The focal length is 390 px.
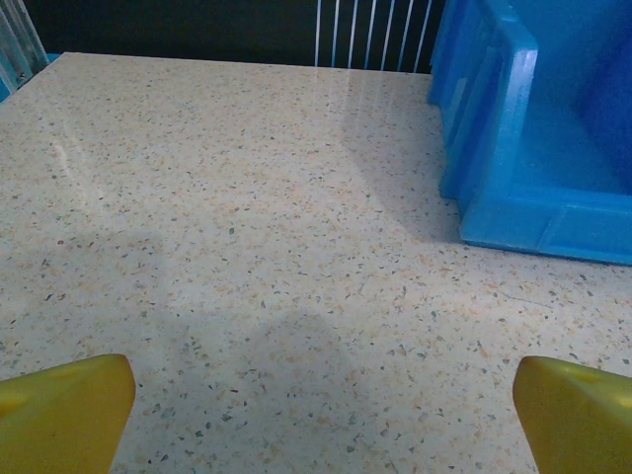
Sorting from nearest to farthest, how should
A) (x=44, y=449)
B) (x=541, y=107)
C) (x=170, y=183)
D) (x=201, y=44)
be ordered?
1. (x=44, y=449)
2. (x=170, y=183)
3. (x=541, y=107)
4. (x=201, y=44)

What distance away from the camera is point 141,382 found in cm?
17.0

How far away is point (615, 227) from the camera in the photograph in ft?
0.62

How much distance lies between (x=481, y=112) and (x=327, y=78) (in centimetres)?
21.7

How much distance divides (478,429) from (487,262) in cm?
10.0

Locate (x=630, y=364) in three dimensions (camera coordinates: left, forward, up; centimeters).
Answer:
(-15.6, 18.8, -6.4)

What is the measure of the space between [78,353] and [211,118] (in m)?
0.21

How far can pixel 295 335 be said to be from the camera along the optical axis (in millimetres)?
190

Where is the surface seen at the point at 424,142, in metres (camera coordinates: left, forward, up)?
(-0.089, 0.315, 0.077)

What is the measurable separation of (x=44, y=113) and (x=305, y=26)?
25.9 cm

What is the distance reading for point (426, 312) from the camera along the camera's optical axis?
203 mm

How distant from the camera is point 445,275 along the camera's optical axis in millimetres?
221

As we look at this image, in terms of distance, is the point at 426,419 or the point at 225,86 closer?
the point at 426,419

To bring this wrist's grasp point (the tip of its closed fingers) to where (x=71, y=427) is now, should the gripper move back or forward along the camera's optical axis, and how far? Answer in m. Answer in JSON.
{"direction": "back", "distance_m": 0.021}

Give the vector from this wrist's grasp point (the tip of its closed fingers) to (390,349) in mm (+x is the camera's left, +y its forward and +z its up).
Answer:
(-35, 95, -21)

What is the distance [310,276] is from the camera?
0.21 m

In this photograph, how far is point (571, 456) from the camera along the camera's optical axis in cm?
7.3

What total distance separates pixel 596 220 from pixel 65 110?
0.39 m

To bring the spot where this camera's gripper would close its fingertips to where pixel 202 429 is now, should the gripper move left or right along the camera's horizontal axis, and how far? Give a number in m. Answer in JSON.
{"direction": "left", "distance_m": 0.048}

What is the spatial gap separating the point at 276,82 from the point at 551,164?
255 mm

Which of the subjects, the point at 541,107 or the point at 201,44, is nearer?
the point at 541,107

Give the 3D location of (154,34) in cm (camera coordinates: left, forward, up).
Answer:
(17.3, 40.9, 21.7)

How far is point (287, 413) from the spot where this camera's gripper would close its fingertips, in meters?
0.08

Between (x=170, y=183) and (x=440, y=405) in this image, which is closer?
(x=440, y=405)

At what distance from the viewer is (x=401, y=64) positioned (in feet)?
1.39

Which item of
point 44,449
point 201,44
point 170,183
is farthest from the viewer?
point 201,44

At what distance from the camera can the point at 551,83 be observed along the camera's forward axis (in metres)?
0.36
